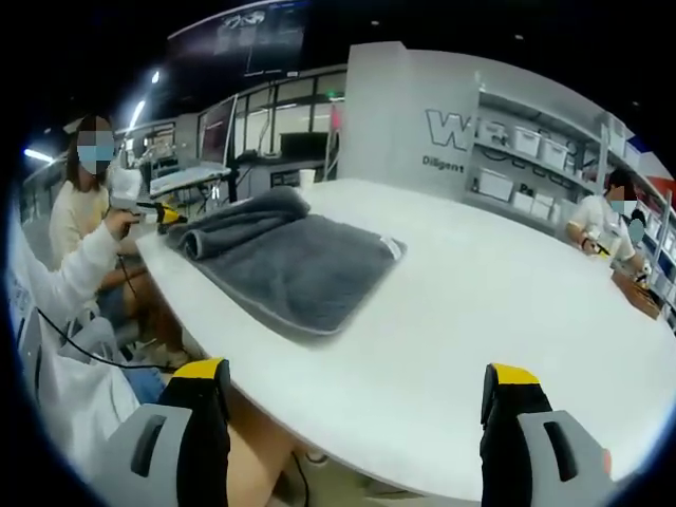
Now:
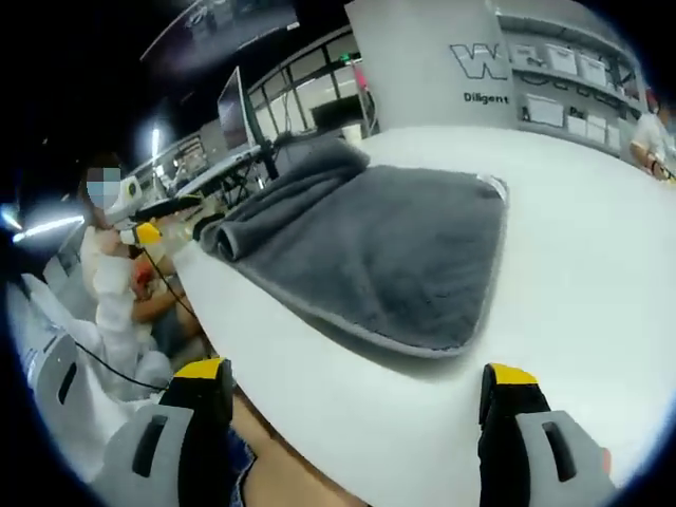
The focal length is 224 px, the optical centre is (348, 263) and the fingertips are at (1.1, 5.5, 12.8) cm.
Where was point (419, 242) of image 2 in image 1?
[322, 276]
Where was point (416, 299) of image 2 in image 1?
[309, 306]
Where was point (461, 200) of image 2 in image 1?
[362, 253]
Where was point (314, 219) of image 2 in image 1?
[258, 245]
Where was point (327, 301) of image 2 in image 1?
[257, 297]
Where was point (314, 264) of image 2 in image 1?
[252, 275]
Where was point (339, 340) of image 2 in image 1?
[259, 318]
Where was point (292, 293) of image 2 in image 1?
[235, 289]
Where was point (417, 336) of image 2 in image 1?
[304, 323]
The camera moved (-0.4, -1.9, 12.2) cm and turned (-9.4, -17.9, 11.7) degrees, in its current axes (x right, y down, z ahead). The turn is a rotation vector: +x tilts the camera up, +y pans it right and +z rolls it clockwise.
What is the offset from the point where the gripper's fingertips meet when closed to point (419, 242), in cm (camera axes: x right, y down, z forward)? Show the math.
Match in image 1: (322, 276)
Lens distortion: too large to triangulate
Depth by eye ≈ 20.8 cm
Right of the camera ≈ 6.9 cm
Down from the camera ≈ -2.0 cm
Offset = (right, down, depth) - fingertips = (6.9, -2.0, 20.8) - (1.1, 5.5, 12.8) = (5.8, -7.5, 8.0) cm
Is that point where the fingertips would close? no
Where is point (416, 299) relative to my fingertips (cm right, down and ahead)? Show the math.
Match in image 1: (309, 306)
Lens distortion: too large to triangulate
Depth by eye ≈ 15.7 cm
Right of the camera ≈ 4.9 cm
Down from the camera ≈ 2.7 cm
Offset = (right, down, depth) - fingertips = (4.9, 2.7, 15.7) - (1.1, 5.5, 12.8) = (3.8, -2.8, 2.9) cm
Is that point where the fingertips would close? no
